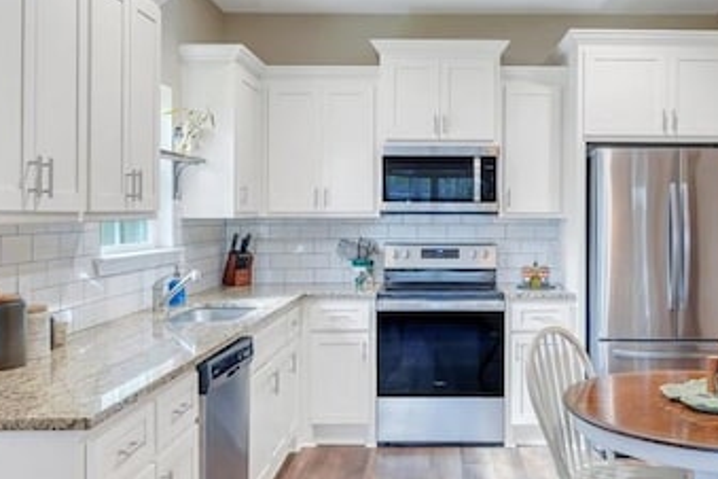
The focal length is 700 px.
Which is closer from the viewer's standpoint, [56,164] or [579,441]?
[56,164]

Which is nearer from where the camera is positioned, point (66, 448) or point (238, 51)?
point (66, 448)

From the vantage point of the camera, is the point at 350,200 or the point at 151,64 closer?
the point at 151,64

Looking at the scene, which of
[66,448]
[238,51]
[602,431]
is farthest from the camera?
[238,51]

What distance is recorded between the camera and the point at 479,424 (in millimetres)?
4228

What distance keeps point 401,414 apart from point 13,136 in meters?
2.89

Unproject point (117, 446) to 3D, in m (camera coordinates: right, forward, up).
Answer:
(-0.64, 1.99, -0.55)

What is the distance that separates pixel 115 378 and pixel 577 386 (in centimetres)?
166

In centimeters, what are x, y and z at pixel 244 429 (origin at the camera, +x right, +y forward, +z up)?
(-48, 312, -81)

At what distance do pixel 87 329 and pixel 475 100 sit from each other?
99.9 inches

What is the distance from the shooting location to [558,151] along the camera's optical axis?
4.43 m

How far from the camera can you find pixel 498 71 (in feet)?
14.2

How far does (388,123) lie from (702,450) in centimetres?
289

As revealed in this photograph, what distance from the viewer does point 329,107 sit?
4.60m

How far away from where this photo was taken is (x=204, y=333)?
2938 millimetres

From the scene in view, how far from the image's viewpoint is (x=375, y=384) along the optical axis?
433cm

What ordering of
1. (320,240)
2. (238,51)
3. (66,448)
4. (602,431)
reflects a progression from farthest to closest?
1. (320,240)
2. (238,51)
3. (602,431)
4. (66,448)

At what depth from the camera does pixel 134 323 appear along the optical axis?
331cm

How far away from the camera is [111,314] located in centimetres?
336

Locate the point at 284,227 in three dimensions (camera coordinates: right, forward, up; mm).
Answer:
(-494, 4928, 84)

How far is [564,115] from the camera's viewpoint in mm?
4411

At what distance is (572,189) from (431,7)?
5.10ft

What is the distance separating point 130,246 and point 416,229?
1.90 m
